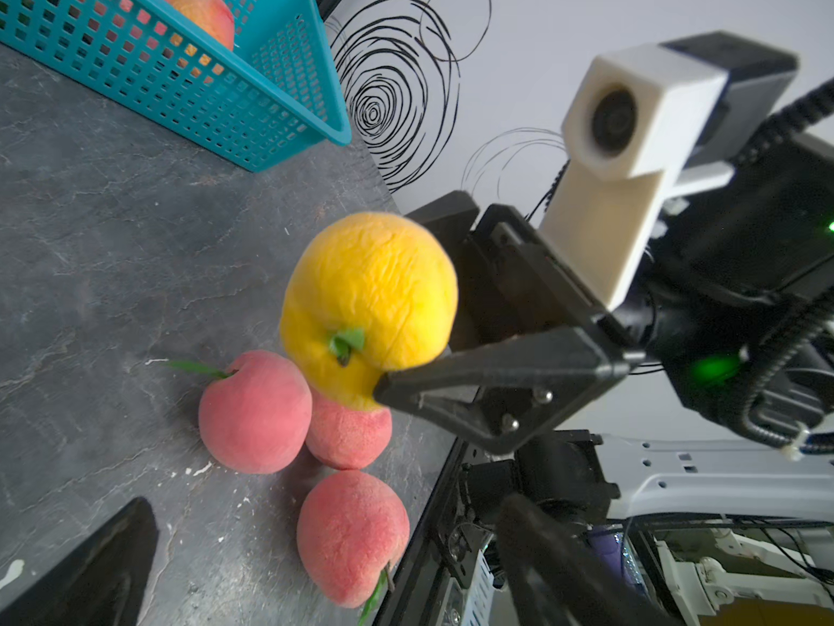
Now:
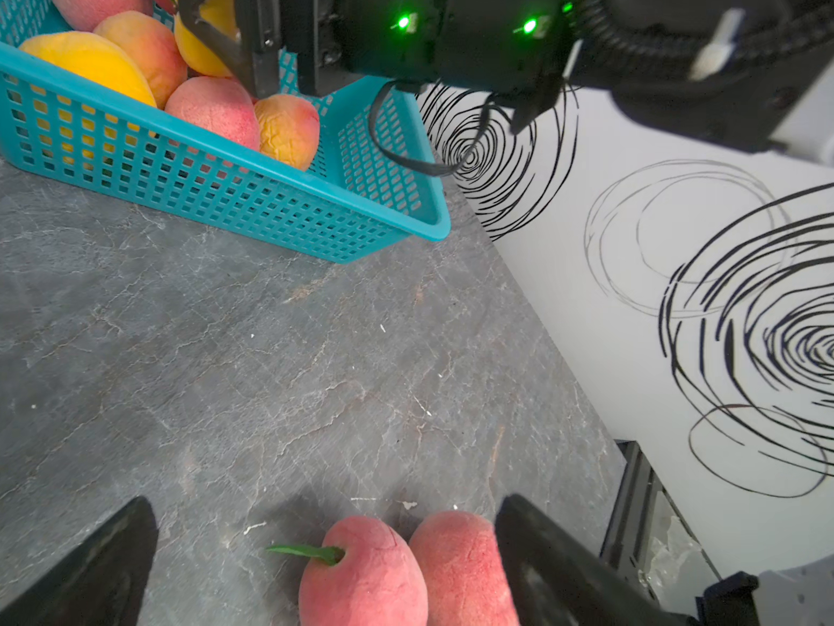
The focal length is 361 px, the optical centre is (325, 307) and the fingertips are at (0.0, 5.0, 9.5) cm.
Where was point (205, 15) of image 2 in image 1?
out of view
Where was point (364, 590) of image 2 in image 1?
[257, 381]
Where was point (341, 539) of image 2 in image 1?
[240, 362]
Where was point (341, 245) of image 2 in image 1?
[253, 146]
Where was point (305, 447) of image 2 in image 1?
[208, 308]
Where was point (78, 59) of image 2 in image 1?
out of view
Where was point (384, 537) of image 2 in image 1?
[277, 356]
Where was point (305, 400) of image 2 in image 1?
[210, 270]
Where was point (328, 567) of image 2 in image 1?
[227, 377]
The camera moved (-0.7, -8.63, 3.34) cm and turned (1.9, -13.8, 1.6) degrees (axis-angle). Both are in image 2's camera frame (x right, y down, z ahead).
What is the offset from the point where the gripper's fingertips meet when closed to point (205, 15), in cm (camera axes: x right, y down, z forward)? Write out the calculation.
Match in image 1: out of view, so can't triangulate
Depth by eye ≈ 21.7 cm
Right of the camera ≈ -7.2 cm
Down from the camera ≈ -16.5 cm
From the fingertips = (right, down, depth) - fingertips = (-7.2, -16.5, 21.7) - (0.0, 5.0, 9.5) = (-7.2, -21.5, 12.2) cm
Between the fingers? no
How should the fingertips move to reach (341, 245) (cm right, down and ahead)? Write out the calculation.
Match in image 1: (253, 146)
Lens distortion: small, but non-square pixels can throw off triangulation
Depth by eye ≈ 32.7 cm
Right of the camera ≈ 1.5 cm
Down from the camera ≈ -5.2 cm
From the fingertips = (right, down, depth) - fingertips = (1.5, -5.2, 32.7) - (0.0, 5.0, 9.5) = (1.5, -10.2, 23.2) cm
Between the fingers? no
